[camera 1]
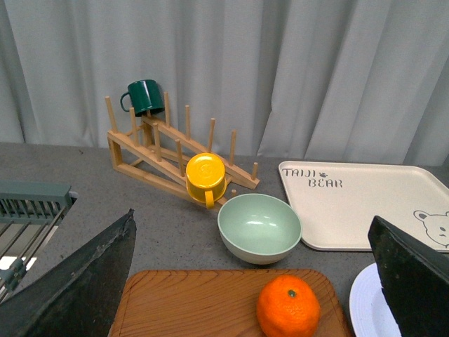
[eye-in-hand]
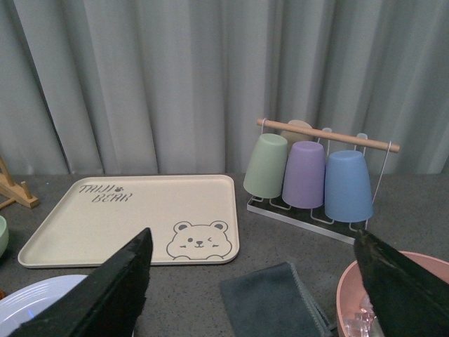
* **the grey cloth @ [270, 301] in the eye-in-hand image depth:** 40 centimetres
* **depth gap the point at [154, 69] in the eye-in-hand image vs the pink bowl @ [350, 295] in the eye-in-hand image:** 25 centimetres
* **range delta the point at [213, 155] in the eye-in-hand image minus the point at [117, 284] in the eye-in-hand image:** 64 centimetres
